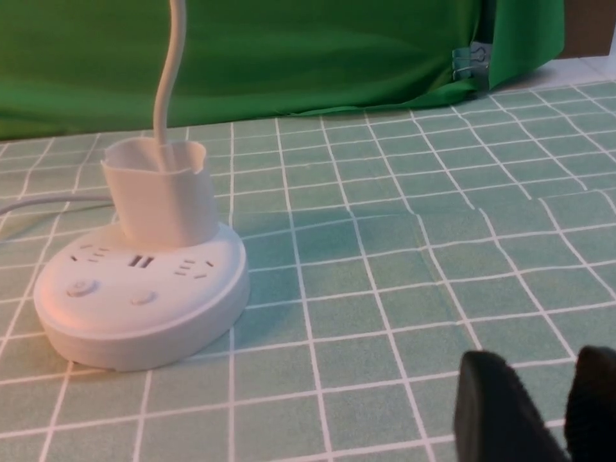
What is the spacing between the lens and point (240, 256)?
381 mm

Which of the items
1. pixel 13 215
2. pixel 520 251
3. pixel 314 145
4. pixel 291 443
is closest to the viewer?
pixel 291 443

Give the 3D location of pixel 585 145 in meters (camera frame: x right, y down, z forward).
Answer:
(0.255, -0.079, 0.533)

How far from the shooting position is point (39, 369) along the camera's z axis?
0.345m

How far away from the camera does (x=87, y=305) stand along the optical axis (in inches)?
13.51

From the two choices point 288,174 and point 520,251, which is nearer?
point 520,251

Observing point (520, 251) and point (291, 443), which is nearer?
point (291, 443)

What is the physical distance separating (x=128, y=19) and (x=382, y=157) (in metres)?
0.285

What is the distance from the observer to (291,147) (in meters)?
0.572

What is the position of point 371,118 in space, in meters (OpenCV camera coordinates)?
(0.068, -0.119, 0.616)

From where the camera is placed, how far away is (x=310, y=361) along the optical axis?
0.336 meters

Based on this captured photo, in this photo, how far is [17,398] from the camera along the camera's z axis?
1.076 ft

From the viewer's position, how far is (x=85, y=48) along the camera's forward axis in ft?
1.950

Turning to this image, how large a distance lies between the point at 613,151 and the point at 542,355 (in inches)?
10.93

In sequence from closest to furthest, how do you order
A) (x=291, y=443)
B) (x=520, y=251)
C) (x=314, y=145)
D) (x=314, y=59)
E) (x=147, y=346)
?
(x=291, y=443)
(x=147, y=346)
(x=520, y=251)
(x=314, y=145)
(x=314, y=59)

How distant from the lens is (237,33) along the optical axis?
597 millimetres

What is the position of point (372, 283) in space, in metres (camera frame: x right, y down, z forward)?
(0.043, 0.036, 0.390)

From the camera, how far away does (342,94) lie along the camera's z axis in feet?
2.053

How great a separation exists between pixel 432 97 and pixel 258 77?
186 millimetres

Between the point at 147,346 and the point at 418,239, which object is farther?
the point at 418,239

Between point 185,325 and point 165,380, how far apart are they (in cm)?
3.3

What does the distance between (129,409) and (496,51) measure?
503 millimetres

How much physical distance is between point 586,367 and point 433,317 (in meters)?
0.260
